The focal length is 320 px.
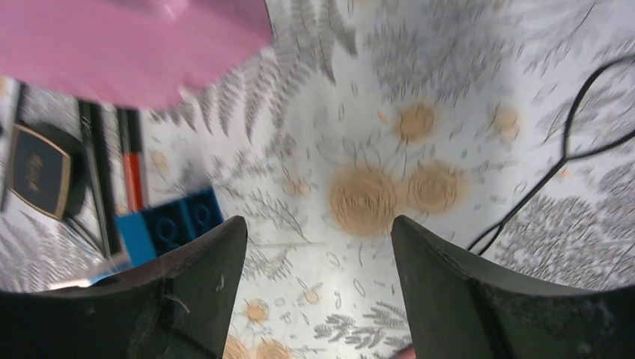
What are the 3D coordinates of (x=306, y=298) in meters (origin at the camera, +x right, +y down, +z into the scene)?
(-0.010, 0.080, 0.223)

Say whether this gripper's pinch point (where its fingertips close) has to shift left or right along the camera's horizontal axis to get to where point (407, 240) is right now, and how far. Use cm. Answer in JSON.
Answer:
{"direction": "right", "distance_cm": 3.4}

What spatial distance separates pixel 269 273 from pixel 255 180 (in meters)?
0.067

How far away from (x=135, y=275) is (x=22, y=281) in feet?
1.160

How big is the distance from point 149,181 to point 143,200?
17 mm

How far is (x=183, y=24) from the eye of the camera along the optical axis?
5.82 inches

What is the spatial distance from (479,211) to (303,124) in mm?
113

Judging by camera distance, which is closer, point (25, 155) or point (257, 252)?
point (257, 252)

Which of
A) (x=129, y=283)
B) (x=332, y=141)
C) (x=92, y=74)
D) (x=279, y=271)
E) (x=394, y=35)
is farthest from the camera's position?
(x=279, y=271)

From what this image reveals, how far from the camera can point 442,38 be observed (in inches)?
6.63

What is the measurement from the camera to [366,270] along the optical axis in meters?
0.206

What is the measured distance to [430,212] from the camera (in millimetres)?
187

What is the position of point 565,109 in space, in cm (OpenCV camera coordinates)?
(12.1, -3.6, 15.8)

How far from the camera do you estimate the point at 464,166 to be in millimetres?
177

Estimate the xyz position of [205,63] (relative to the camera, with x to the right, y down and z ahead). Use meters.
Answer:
(-0.066, -0.069, 0.185)

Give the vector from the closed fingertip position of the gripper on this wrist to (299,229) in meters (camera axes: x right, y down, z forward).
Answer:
(-0.013, 0.013, 0.065)

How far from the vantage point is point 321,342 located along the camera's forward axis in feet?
0.742

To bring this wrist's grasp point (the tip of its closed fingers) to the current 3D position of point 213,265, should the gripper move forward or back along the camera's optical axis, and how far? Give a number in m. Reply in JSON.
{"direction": "back", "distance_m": 0.045}

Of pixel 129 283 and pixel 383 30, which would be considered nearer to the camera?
pixel 129 283

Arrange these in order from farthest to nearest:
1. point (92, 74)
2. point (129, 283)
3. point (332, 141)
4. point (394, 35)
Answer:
1. point (332, 141)
2. point (394, 35)
3. point (92, 74)
4. point (129, 283)

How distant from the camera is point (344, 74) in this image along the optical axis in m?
0.187

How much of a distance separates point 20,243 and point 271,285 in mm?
265

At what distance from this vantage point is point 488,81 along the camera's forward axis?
0.166 m

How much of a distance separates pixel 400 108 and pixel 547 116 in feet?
0.239

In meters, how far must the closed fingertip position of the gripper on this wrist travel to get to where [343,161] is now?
0.059

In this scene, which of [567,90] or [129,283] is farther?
[567,90]

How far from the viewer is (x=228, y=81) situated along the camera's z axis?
0.210 metres
